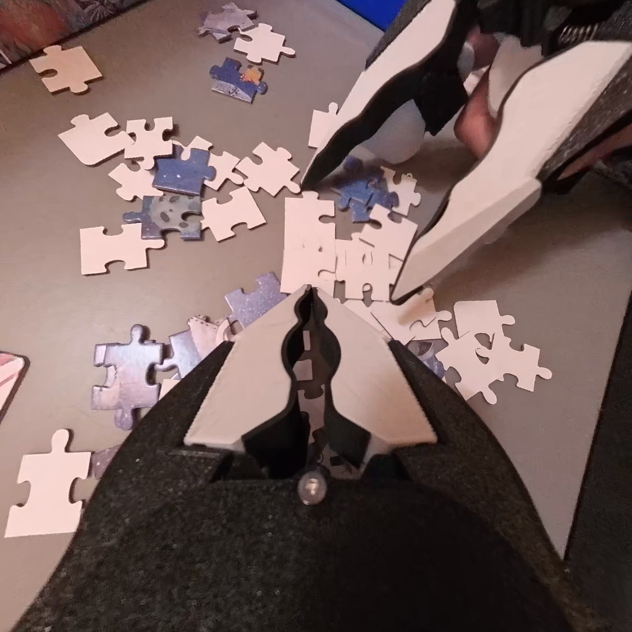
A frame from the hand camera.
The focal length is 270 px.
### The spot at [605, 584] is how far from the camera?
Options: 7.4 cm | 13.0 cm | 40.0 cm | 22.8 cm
13.0 cm

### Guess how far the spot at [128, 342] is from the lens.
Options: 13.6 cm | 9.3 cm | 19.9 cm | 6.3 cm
13.6 cm

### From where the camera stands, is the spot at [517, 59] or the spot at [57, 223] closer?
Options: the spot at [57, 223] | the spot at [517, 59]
the spot at [517, 59]

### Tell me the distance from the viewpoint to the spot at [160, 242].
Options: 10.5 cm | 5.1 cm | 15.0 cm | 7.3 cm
15.0 cm

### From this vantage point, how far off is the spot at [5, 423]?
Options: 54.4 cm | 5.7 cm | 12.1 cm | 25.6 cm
12.1 cm

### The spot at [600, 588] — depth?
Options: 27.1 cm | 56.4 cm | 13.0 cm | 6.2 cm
13.0 cm

